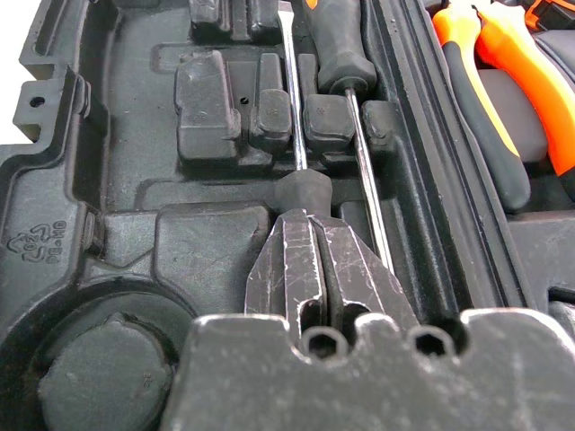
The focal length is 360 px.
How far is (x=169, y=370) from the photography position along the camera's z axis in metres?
0.087

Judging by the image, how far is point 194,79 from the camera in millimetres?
126

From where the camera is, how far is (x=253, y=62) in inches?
5.69

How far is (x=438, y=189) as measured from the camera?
0.109m

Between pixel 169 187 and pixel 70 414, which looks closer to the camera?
pixel 70 414

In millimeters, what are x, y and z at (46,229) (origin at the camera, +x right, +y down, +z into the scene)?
(-66, 5, 98)

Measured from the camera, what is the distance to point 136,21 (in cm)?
15.9

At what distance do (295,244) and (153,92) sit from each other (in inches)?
4.05

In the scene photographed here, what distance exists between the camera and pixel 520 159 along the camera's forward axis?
115 millimetres

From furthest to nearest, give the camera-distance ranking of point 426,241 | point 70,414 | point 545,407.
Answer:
point 426,241
point 70,414
point 545,407

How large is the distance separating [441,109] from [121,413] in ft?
0.425

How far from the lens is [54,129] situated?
108mm

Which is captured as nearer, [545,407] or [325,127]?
[545,407]

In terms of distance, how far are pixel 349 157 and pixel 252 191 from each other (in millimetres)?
36

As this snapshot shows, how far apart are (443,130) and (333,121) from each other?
0.036 m

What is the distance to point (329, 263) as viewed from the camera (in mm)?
70

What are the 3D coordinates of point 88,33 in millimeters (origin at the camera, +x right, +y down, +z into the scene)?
(-76, -69, 137)
